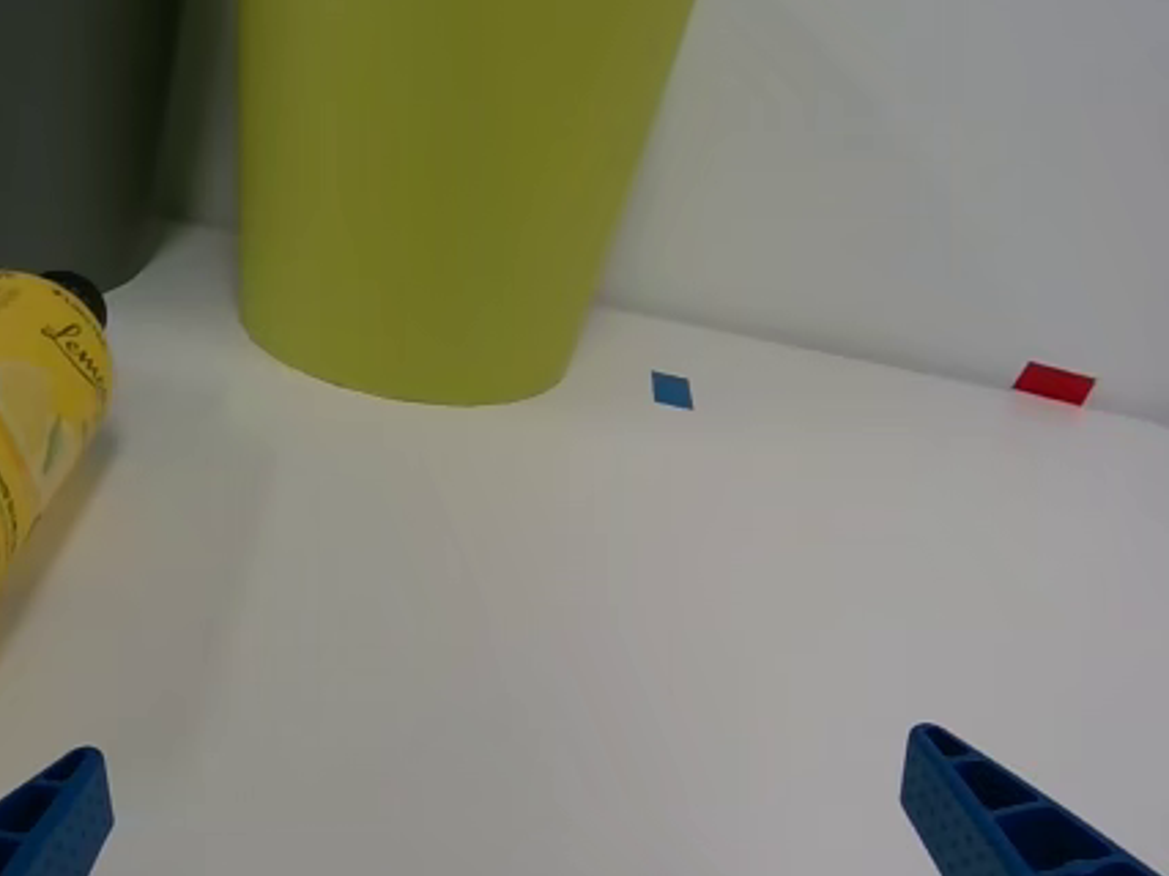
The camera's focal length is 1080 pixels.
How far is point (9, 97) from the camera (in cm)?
40.8
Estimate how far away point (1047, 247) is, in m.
0.59
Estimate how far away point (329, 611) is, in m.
0.32
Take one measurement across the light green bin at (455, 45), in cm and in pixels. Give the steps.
Real size ≈ 16.4 cm
Edges: (240, 28), (646, 130)
Size in pixels = √((646 - 240)² + (130 - 28)²) = 419 px
